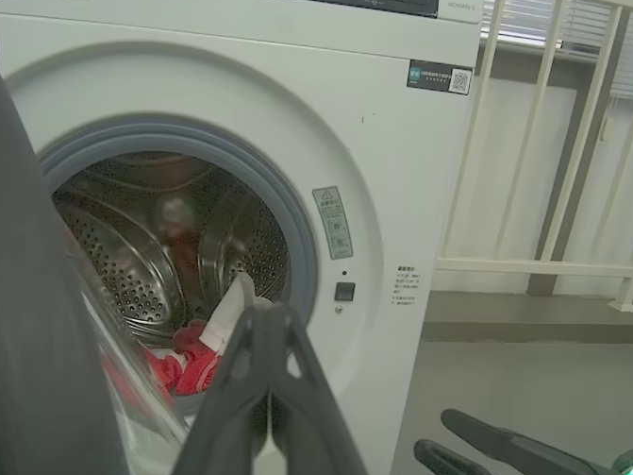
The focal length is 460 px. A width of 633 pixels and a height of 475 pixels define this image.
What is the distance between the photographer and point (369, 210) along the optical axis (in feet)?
1.595

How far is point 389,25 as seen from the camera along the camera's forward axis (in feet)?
1.429

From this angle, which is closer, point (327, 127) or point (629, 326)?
point (327, 127)

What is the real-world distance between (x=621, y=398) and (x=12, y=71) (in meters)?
1.526

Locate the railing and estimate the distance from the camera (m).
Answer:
(607,269), 1.656 m

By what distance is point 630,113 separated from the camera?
1.567m

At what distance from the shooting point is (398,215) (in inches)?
19.23

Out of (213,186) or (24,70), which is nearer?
(24,70)

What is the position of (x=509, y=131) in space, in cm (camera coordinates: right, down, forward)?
(64.3, -34.8, 162.1)

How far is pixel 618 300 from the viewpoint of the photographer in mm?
1724

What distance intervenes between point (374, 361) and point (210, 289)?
410 millimetres

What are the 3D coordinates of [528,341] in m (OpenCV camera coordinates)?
(0.715, 0.355, 1.587)

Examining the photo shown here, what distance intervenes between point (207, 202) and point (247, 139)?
1.262 feet

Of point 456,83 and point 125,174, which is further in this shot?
point 125,174

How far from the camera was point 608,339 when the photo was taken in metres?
1.613

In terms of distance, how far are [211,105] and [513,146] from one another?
143.6cm

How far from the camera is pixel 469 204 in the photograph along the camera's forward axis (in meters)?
1.658

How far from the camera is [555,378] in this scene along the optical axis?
1.362 meters
